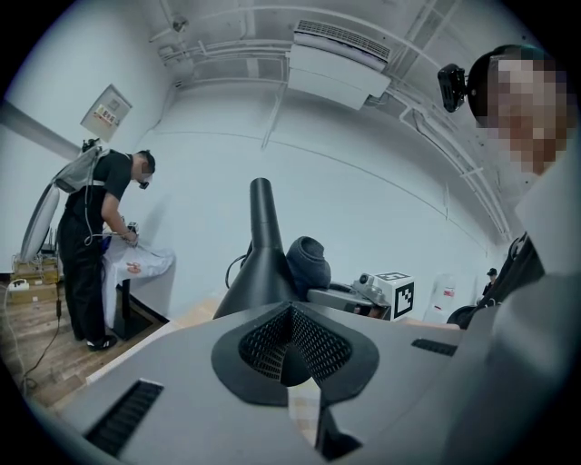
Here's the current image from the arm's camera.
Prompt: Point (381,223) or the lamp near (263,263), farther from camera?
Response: point (381,223)

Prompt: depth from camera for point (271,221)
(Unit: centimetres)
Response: 21.2

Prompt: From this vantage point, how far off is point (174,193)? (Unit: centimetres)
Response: 114.0

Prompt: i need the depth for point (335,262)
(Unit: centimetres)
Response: 116.6

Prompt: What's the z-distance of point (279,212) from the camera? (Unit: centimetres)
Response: 117.9

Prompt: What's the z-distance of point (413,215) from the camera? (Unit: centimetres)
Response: 128.8

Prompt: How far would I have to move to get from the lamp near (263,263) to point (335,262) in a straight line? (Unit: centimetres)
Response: 112.5

